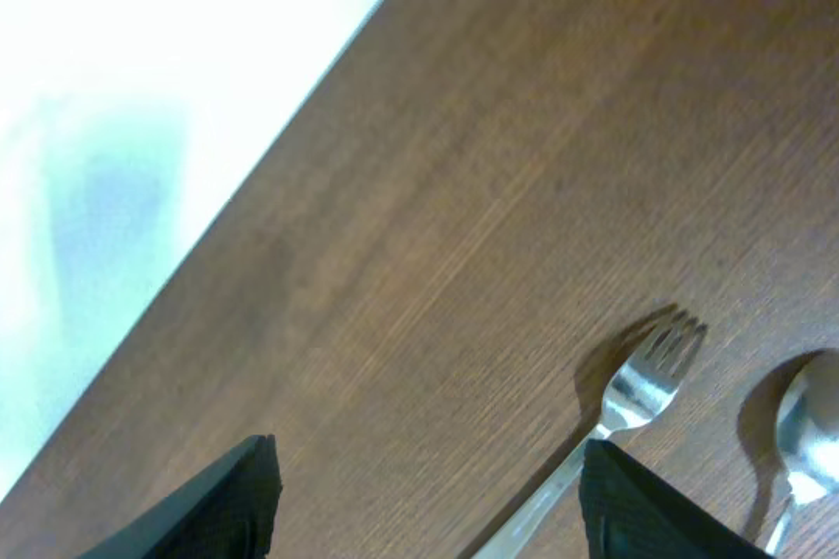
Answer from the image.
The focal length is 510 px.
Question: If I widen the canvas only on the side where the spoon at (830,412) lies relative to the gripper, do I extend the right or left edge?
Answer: right

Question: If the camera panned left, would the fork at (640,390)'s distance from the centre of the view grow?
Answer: yes

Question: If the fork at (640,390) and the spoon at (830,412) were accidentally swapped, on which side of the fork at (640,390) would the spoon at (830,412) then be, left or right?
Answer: left

